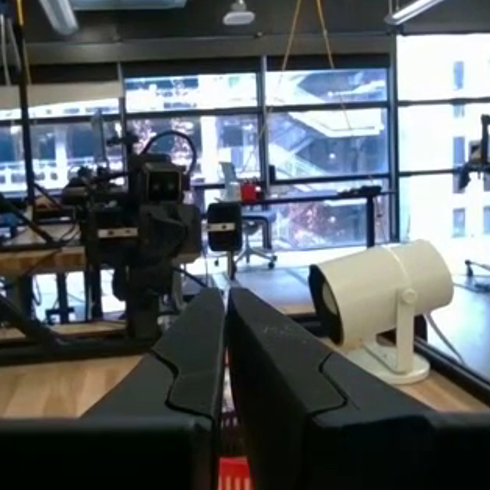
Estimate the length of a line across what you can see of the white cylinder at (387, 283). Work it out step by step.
Physical size ≈ 15.1 cm
Opposite edges: (327, 309), (442, 260)
Size in the image = √((442 − 327)² + (309 − 260)²) = 125 px
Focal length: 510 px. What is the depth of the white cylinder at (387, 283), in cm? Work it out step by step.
Depth = focal length × physical size / size in the image = 510 × 15.1 / 125 = 61.6 cm
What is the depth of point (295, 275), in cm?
399.5
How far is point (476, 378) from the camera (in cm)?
58.8
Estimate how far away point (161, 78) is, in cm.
439.9
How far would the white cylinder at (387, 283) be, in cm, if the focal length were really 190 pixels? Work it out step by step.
Depth = focal length × physical size / size in the image = 190 × 15.1 / 125 = 23.0 cm
